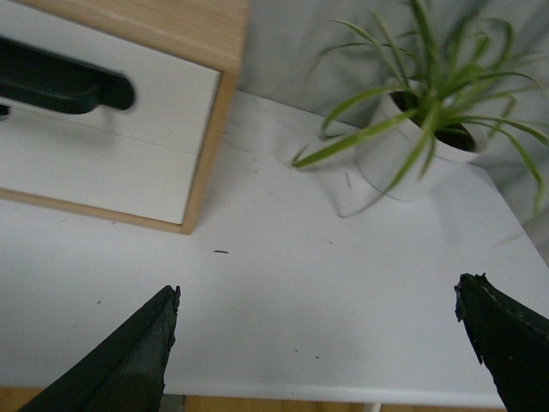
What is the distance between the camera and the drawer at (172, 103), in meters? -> 0.251 m.
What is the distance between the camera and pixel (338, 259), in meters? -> 0.437 m.
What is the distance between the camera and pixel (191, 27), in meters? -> 0.236 m.
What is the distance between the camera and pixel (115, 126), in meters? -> 0.266 m.
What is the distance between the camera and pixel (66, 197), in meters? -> 0.329 m.
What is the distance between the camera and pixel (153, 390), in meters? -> 0.084 m.
